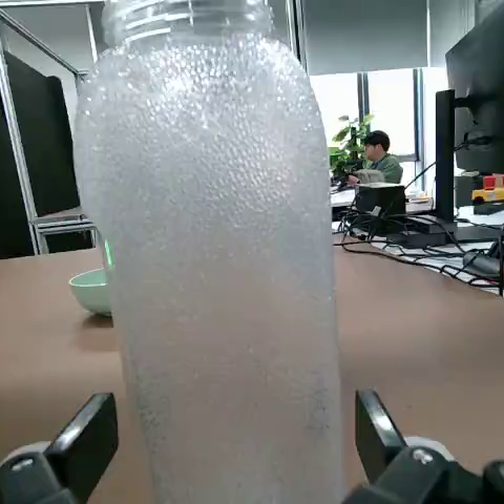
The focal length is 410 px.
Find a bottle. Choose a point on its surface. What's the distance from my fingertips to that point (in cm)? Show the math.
Where the fingertips would meet: pixel (239, 396), depth ≈ 15.6 cm
Bottle: pixel (201, 154), depth ≈ 11.3 cm
Ahead = object depth - fingertip depth = 11.3 - 15.6 = -4.3 cm
Right of the fingertips ≈ -0.8 cm
Down from the fingertips ≈ -8.2 cm
Straight-line distance = √(ahead² + right² + down²) = √((-4.3)² + (-0.8)² + (-8.2)²) = 9.3 cm
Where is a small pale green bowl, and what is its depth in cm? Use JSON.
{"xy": [88, 294], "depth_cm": 55.7}
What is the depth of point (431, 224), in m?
0.895
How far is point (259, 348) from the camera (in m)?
0.126
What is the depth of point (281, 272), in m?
0.124
